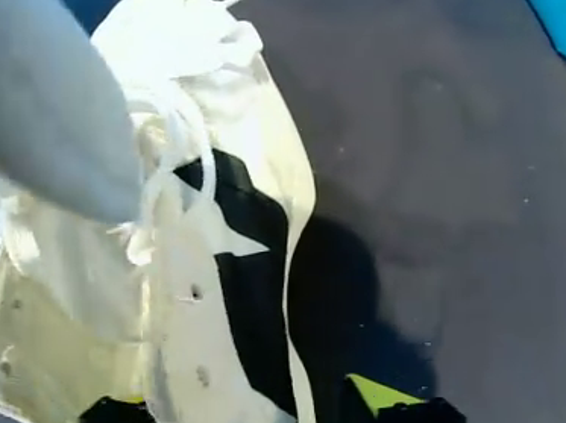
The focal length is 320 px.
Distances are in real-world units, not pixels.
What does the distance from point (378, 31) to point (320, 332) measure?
0.183 metres

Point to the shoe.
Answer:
(207, 281)

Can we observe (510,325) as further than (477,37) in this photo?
No

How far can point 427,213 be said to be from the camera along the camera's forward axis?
0.157m

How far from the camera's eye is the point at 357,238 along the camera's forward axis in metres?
0.158

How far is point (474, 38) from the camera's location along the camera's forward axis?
0.170 metres

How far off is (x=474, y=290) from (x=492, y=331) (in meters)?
0.029

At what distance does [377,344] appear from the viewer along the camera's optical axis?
5.91 inches

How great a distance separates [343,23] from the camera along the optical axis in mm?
175

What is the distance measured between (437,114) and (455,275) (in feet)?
0.298

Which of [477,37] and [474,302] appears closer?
[474,302]

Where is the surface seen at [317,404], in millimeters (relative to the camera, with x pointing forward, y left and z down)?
(148, -20, 102)

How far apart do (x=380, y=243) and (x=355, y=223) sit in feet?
0.053

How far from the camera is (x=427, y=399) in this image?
5.65 inches

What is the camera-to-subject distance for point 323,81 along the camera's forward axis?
0.170 m

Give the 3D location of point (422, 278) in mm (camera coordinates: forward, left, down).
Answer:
(153, -73, 33)

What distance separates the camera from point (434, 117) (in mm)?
164
